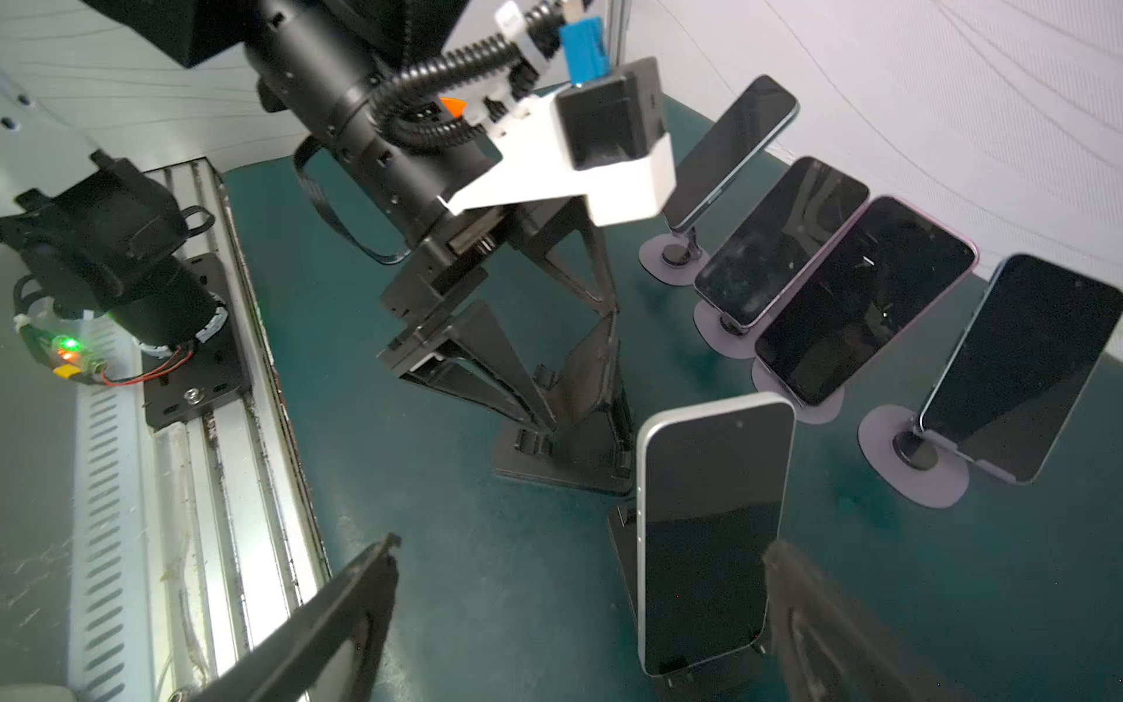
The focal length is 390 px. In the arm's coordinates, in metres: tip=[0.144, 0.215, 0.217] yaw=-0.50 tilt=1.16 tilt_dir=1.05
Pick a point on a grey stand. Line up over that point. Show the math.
Grey stand: pixel (918, 466)
Going straight down, the gripper lands at: (557, 641)
Error right in the image: about 0.295 m
Error up in the image: about 0.110 m
Image right, in the arm's axes = (cos(yaw), sin(yaw)) = (cos(-0.50), sin(-0.50)) = (0.878, -0.479)
Image up, in the arm's axes = (-sin(yaw), cos(yaw)) = (0.479, 0.878)
Move = error right * image right + error up * image up = 0.295 * (0.878, -0.479) + 0.110 * (0.479, 0.878) = (0.312, -0.045) m
New position = tip + move = (0.144, 0.215) + (0.312, -0.045) = (0.456, 0.170) m
Length of the move = sqrt(0.312^2 + (-0.045)^2) = 0.315 m
Lined up before moving (within 0.02 m)? 0.315 >= 0.02, so no
